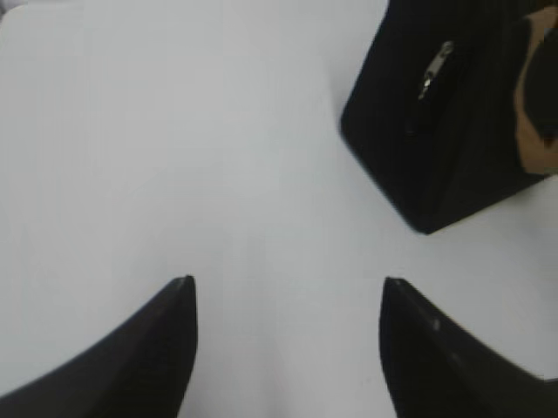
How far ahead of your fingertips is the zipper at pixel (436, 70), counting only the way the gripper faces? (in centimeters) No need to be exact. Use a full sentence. Only counting the approach direction, the zipper at pixel (436, 70) is forward of the fingertip plane by 21 cm.
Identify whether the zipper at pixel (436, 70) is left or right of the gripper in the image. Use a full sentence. In this image, the zipper at pixel (436, 70) sits on the gripper's right.
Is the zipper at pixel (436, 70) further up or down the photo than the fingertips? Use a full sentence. The zipper at pixel (436, 70) is further up in the photo.
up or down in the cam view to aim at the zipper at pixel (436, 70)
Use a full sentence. For pointing at the zipper at pixel (436, 70), the required shift in the wrist image is up.
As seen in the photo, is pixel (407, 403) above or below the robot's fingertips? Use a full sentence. Pixel (407, 403) appears below the robot's fingertips in the photo.
